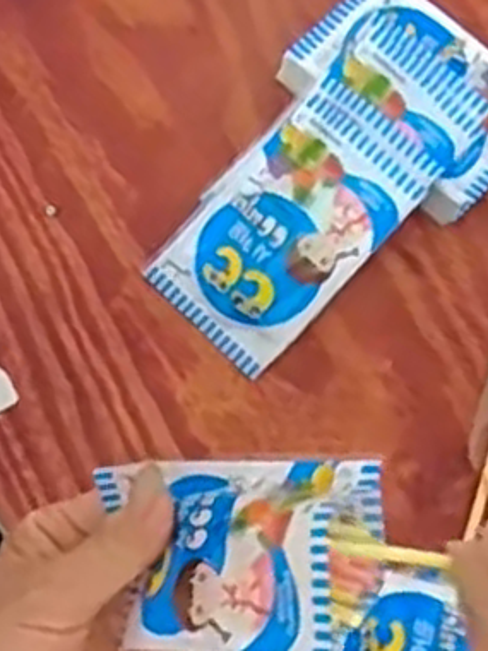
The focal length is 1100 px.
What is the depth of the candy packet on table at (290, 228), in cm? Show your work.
Opposite edges: (388, 118), (195, 326)
Physical size ≈ 11.8 cm
Apparent size = √((388 − 195)² + (326 − 118)²) = 284 px
Depth = focal length × physical size / apparent size = 1100 × 11.8 / 284 = 45.7 cm
